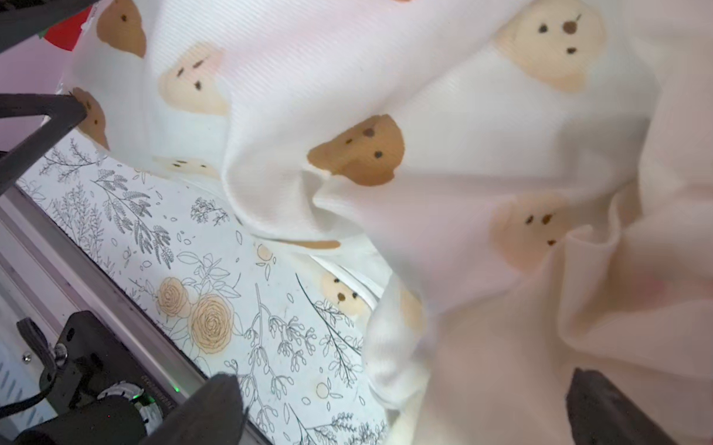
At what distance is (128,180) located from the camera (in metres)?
0.350

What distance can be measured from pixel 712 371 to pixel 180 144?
20.4 centimetres

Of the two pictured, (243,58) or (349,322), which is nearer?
(243,58)

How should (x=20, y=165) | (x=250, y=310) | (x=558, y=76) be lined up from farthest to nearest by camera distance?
(x=250, y=310)
(x=20, y=165)
(x=558, y=76)

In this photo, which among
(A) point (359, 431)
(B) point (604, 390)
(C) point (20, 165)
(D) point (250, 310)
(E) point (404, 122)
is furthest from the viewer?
(D) point (250, 310)

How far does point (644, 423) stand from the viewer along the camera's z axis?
2.87 inches

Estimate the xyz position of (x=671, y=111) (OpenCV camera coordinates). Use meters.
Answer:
(0.088, -0.029, 0.098)

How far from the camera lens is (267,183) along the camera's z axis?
164 millimetres

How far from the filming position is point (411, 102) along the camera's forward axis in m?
0.156

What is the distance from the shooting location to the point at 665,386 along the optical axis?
100 mm

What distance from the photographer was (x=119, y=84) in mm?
193

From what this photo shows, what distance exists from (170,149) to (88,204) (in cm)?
22.7

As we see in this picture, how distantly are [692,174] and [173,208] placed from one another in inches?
12.90

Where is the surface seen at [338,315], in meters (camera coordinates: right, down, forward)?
(-0.010, 0.055, 0.267)

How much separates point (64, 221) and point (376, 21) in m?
0.363

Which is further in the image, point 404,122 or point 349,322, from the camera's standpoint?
point 349,322

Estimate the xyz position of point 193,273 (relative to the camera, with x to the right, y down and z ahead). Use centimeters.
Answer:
(-11.9, 3.3, 31.8)

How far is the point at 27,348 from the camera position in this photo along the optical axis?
15.14 inches

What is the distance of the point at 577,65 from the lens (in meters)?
0.131

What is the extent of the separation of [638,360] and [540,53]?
0.099m

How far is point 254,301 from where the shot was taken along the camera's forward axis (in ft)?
0.968

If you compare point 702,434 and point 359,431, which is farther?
point 359,431

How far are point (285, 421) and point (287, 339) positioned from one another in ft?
0.160
